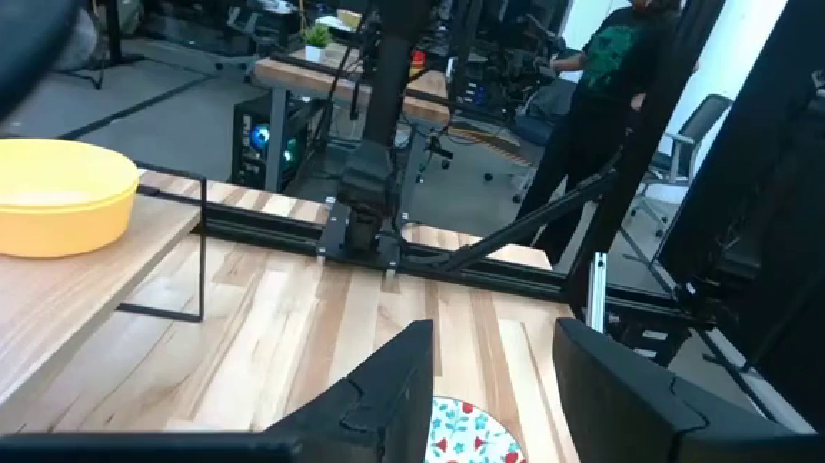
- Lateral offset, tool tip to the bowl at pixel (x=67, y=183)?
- left 322 millimeters
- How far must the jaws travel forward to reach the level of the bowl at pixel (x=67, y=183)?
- 268 millimeters
